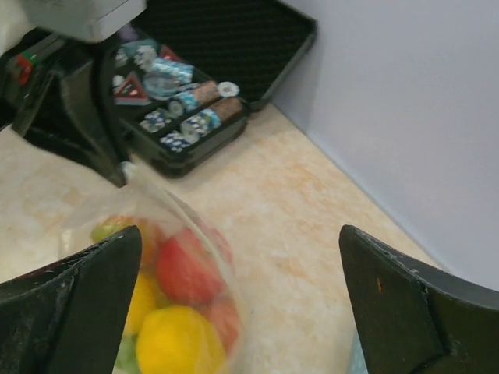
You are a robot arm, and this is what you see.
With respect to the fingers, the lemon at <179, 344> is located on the left.
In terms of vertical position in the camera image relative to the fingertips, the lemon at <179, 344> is further down.
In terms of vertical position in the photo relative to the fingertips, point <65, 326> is further down.
